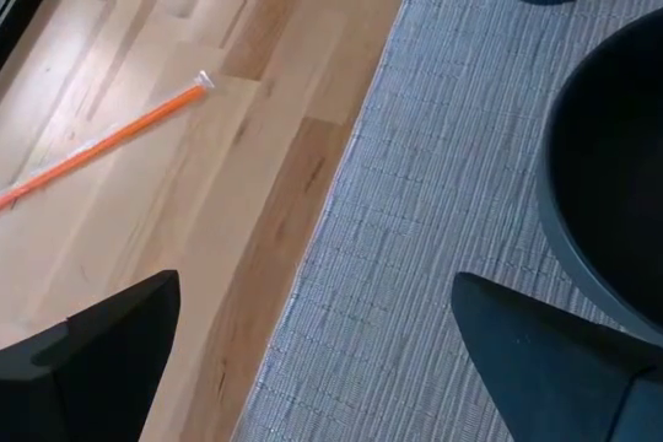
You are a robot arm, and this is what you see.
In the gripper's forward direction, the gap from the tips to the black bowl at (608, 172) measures 9.8 centimetres.
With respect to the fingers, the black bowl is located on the right.
